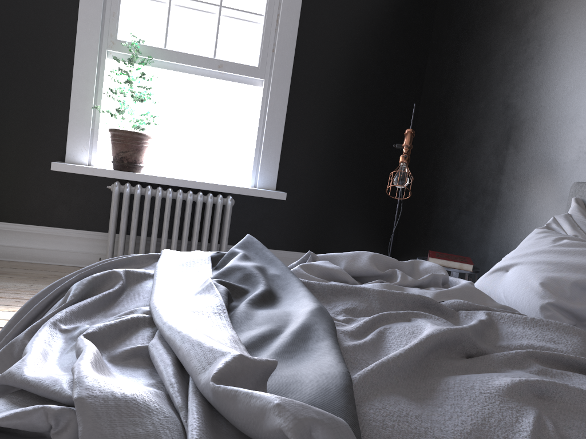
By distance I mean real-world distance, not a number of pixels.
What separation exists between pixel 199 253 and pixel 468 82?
317cm

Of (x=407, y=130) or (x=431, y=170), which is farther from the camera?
(x=431, y=170)

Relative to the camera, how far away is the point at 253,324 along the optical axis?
1.37m

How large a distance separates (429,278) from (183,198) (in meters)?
2.76

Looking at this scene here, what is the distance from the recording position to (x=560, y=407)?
46.4 inches

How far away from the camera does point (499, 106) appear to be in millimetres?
3904

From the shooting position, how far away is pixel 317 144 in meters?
4.95

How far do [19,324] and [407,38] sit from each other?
4.39 metres

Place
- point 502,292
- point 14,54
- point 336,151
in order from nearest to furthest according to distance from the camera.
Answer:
1. point 502,292
2. point 14,54
3. point 336,151

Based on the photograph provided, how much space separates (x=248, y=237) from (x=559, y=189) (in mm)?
2154

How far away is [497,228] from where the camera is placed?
148 inches

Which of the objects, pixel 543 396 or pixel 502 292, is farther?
pixel 502 292

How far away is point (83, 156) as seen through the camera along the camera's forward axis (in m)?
4.32

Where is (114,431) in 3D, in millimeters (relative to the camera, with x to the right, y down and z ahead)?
(-277, 314, 788)

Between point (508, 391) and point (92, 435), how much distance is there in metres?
0.91

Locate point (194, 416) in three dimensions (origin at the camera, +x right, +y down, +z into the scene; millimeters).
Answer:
(-165, 314, 851)

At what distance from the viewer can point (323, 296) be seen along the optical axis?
6.21 feet

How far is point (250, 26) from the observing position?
14.9 feet

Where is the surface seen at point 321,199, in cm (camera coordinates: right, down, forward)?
(28, -30, 504)

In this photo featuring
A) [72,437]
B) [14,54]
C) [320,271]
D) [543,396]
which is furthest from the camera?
[14,54]

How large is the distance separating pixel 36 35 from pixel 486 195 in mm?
3887

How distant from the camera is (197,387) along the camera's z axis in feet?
3.09
